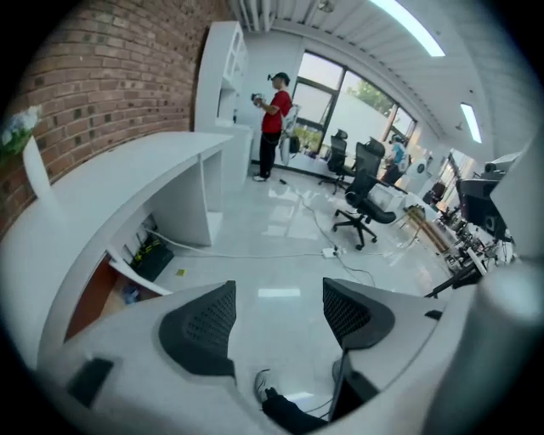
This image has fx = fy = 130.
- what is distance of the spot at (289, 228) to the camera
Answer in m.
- 1.307 m.
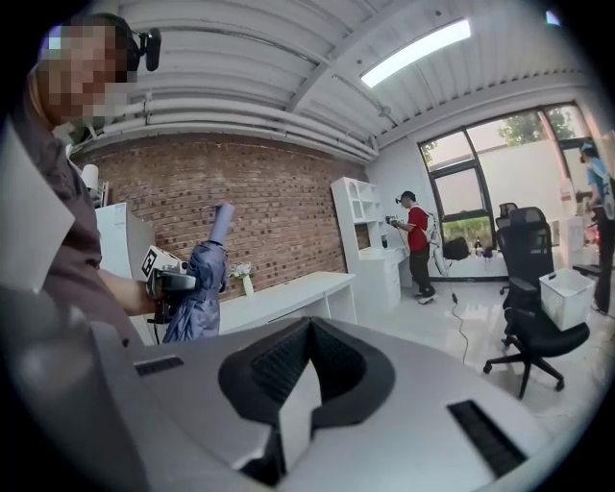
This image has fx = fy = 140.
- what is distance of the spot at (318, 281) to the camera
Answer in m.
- 1.420 m.
